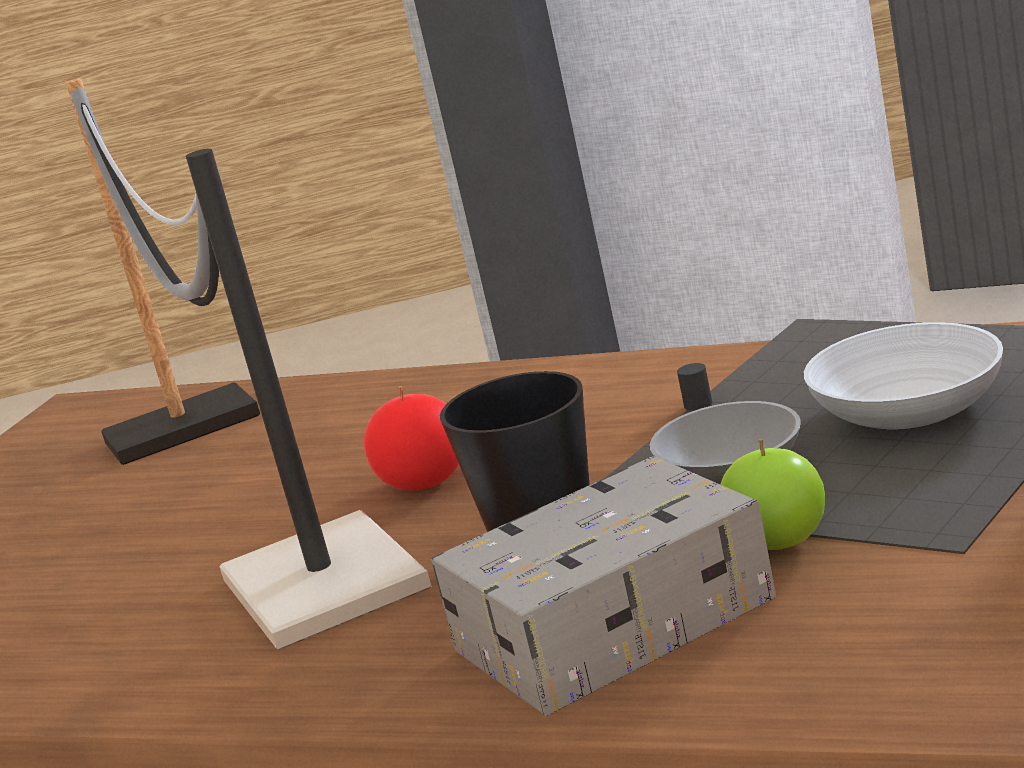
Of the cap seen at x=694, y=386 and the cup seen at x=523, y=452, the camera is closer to the cup.
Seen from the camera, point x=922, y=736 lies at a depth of 846 mm.
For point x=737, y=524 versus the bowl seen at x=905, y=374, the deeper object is the bowl seen at x=905, y=374.
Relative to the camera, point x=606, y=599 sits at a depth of 940 mm.
